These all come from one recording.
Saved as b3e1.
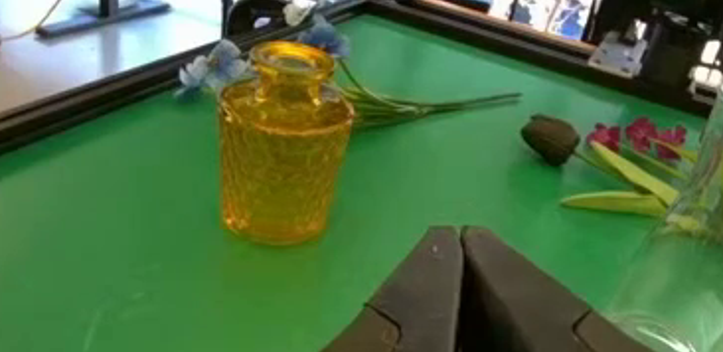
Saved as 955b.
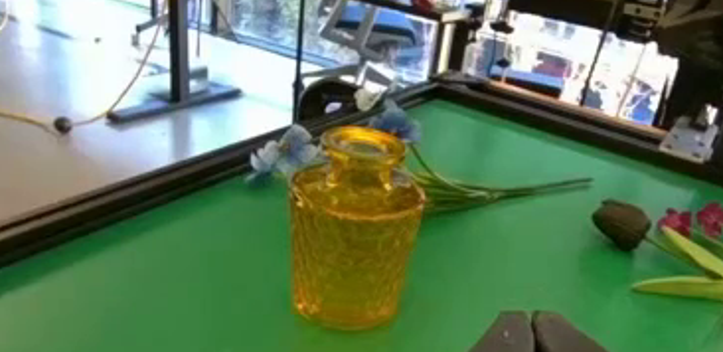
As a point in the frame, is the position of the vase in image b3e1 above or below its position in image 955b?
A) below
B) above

B)

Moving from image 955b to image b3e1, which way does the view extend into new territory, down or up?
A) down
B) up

A)

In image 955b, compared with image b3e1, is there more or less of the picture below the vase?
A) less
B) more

A)

